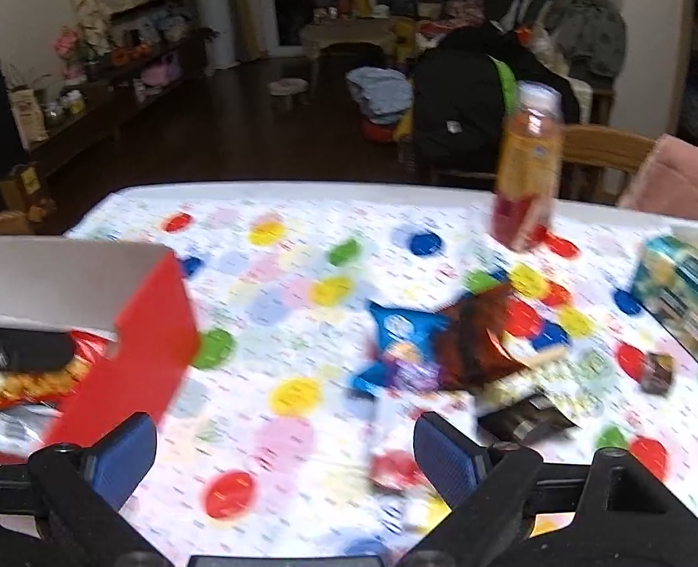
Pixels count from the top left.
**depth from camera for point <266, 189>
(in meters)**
Depth: 0.672 meters.

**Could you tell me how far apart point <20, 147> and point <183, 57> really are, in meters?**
Just about 2.128 meters.

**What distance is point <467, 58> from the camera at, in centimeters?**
The depth is 175.9 centimeters.

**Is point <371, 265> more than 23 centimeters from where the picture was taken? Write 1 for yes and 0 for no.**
1

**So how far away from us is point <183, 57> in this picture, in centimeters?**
That's 370.2 centimeters.

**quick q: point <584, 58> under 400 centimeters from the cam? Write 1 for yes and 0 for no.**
1

